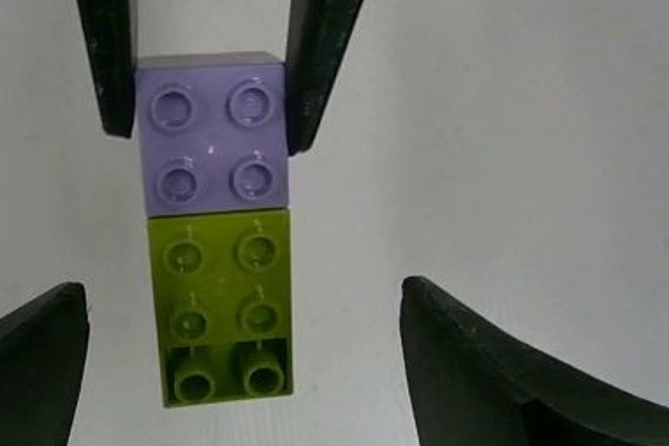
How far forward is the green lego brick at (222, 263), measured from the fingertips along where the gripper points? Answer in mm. Looks like 8 mm.
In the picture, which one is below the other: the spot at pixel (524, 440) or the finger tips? The spot at pixel (524, 440) appears below the finger tips in the picture.
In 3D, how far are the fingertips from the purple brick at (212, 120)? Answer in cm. Around 4 cm to the purple brick at (212, 120).
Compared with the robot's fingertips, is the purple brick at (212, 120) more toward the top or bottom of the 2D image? The purple brick at (212, 120) is closer to the top edge than the robot's fingertips.
